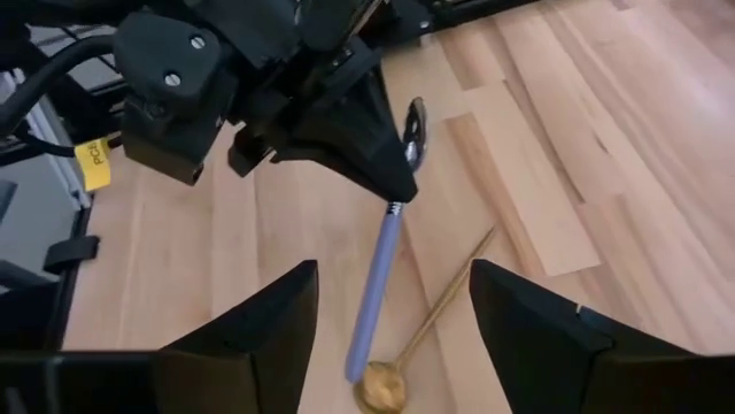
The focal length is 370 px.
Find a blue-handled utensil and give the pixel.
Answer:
(376, 283)

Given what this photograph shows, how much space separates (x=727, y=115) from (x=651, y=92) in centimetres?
5.8

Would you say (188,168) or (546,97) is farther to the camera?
(546,97)

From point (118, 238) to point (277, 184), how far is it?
0.177 meters

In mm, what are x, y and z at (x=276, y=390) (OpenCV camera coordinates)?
(-17, 34, 69)

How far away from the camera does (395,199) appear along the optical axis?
20.3 cm

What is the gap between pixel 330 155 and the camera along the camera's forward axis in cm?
20.1

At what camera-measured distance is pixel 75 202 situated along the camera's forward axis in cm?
41.2

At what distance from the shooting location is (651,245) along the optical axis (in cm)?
27.6

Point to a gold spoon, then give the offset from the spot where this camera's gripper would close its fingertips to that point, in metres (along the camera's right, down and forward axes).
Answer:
(404,357), offset (0.018, 0.091, 0.165)

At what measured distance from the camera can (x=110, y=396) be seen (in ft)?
0.116

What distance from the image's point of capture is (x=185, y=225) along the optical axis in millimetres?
374

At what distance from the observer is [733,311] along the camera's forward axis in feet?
0.812

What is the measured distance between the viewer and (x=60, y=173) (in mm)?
404

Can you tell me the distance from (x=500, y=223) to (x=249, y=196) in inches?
9.42

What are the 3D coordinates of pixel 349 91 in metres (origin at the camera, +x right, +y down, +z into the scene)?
(-0.008, -0.056, 0.178)

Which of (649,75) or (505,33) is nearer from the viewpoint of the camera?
(649,75)

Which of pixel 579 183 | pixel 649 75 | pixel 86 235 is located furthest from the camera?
pixel 86 235

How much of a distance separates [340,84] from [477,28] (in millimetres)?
326
